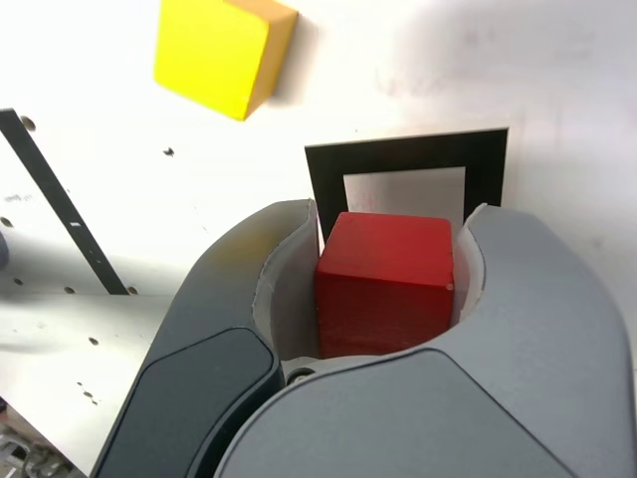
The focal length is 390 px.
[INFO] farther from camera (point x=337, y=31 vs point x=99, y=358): point x=99, y=358
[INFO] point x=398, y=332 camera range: 0.115 m
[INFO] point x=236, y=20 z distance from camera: 0.135 m
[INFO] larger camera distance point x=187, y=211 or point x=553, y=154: point x=187, y=211
